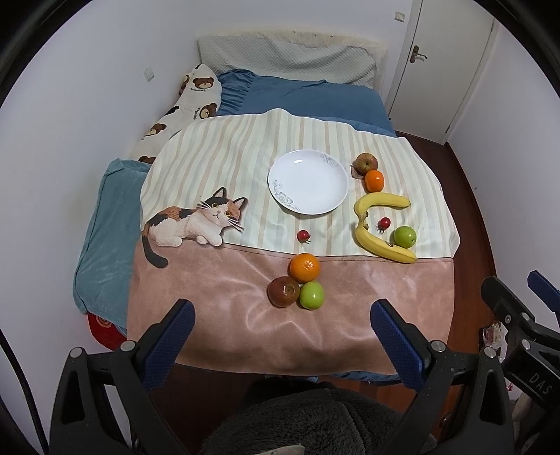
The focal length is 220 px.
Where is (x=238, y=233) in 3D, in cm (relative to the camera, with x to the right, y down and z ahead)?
(-7.4, -0.4, 41.3)

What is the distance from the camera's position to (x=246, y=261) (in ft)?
1.301

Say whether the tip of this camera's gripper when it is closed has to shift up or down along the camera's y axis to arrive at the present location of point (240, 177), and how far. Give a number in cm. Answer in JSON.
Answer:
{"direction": "up", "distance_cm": 16.8}

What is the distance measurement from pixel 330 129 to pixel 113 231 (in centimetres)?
86.5

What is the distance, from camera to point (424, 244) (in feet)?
1.298

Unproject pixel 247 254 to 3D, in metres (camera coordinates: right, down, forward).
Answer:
(-0.055, 0.035, 0.402)

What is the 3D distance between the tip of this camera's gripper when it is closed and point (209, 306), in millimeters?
277

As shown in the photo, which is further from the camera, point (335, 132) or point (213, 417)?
point (213, 417)

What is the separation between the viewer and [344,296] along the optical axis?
378mm

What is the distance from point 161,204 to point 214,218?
6.02 inches

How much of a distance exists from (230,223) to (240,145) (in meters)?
0.231

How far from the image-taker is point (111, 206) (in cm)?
73.0

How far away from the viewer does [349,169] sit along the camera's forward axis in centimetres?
50.0

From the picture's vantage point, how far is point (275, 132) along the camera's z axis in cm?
53.6

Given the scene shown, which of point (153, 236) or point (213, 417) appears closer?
point (153, 236)

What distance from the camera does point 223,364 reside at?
33.0cm

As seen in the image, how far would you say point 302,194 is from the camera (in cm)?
48.1

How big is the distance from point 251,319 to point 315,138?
1.528ft

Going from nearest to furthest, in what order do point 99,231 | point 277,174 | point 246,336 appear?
point 246,336
point 277,174
point 99,231

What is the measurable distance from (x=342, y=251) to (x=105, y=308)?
2.583 ft

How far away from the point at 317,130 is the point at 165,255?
49.7 cm

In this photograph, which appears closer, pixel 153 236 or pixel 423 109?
pixel 153 236

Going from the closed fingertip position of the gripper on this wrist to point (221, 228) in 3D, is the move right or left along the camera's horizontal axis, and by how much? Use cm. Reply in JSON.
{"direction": "left", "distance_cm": 10.9}

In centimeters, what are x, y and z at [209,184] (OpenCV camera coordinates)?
(-15.4, -11.6, 46.6)

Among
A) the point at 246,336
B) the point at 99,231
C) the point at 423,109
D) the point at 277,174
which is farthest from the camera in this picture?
the point at 423,109

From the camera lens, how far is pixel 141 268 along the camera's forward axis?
0.396 meters

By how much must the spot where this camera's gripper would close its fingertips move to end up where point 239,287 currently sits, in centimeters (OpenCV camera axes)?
(-6.9, 5.8, 24.9)
